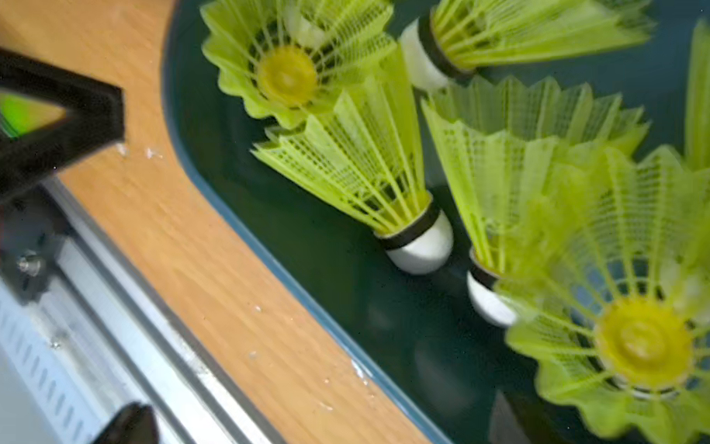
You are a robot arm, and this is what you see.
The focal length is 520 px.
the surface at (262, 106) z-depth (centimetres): 17.6
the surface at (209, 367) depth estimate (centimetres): 28.7
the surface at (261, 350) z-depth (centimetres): 26.9
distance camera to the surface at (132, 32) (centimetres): 28.5
